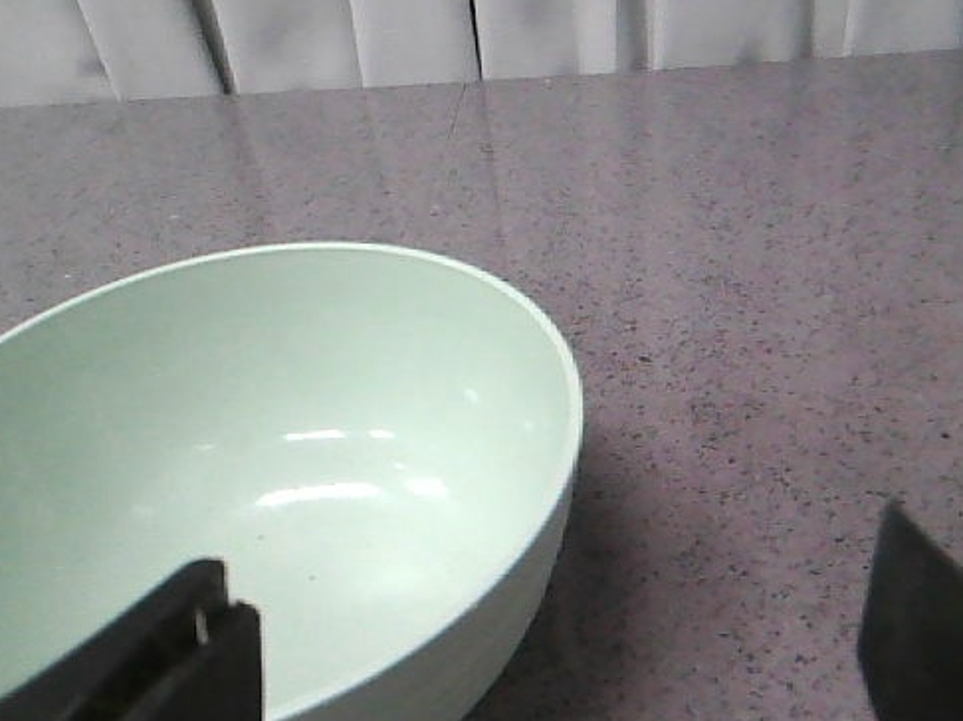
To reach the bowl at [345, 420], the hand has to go left.
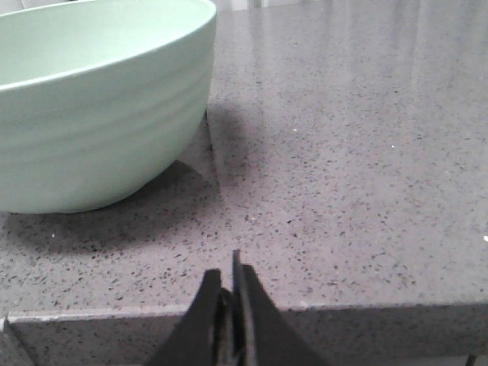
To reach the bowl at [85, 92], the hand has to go left.
